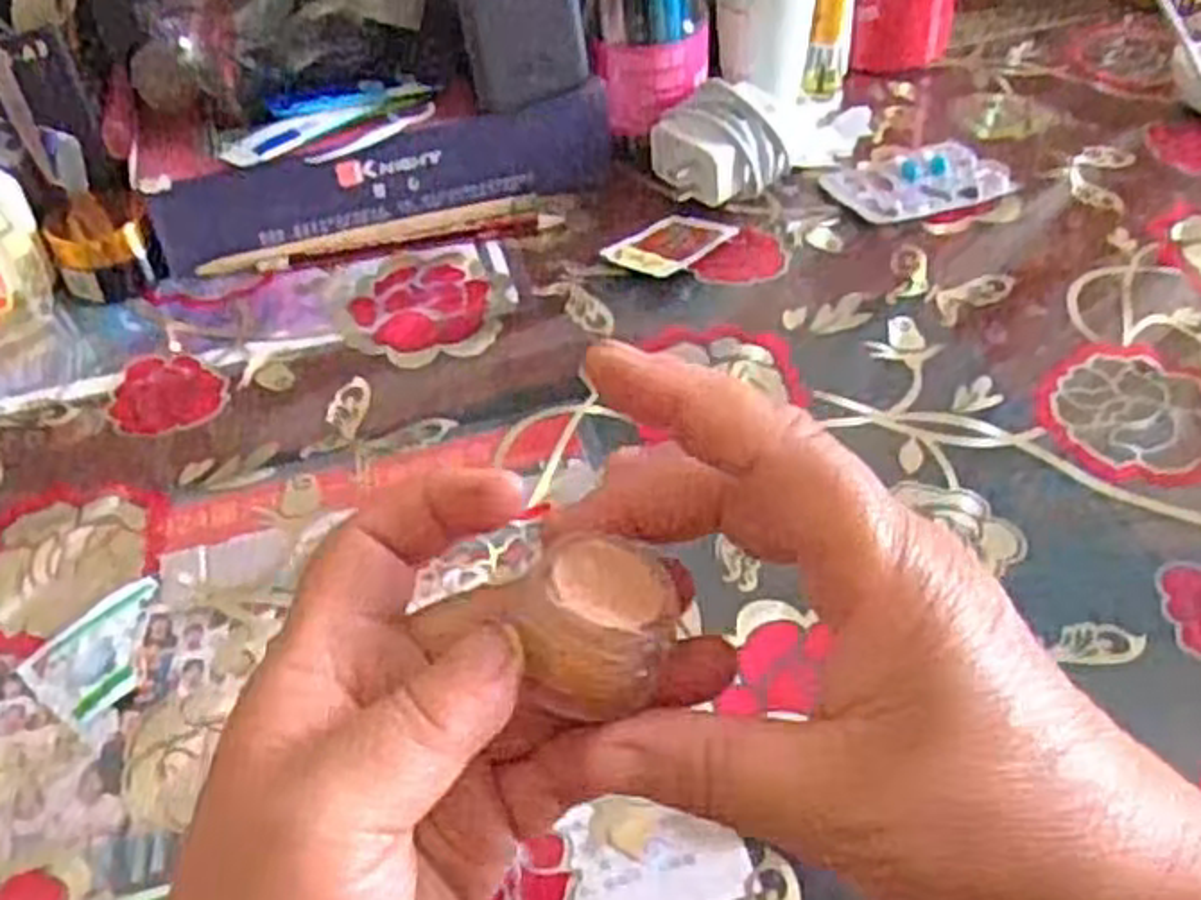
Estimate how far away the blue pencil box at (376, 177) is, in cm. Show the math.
Endpoints: (161, 242), (610, 133)
Actual size: about 21.1 cm
Apparent size = sqrt((610 - 161)^2 + (242 - 133)^2) = 462 px
Focal length: about 1160 px
Distance from the camera = focal length * actual size / apparent size = 1160 * 21.1 / 462 = 53.0 cm
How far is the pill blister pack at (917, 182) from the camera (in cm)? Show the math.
Endpoints: (838, 204), (1000, 164)
Actual size: about 7.9 cm
Apparent size = sqrt((1000 - 838)^2 + (204 - 164)^2) = 167 px
Distance from the camera = focal length * actual size / apparent size = 1160 * 7.9 / 167 = 54.9 cm
